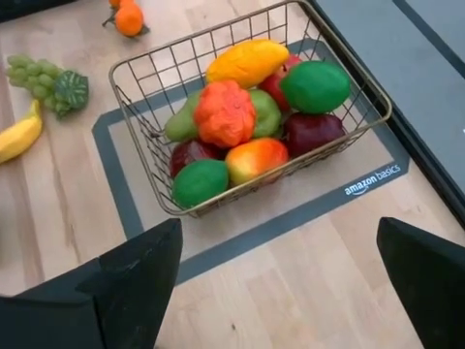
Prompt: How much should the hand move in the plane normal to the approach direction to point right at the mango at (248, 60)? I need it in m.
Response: Left by 0.012m / up by 0.054m.

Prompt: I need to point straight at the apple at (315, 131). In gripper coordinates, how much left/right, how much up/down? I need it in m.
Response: Right by 0.076m / down by 0.034m.

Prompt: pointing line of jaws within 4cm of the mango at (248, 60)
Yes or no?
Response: No.

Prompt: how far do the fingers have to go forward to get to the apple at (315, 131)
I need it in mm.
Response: 315mm.

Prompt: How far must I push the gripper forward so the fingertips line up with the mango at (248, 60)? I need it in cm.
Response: 32.5cm.

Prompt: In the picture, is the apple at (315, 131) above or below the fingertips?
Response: Above.

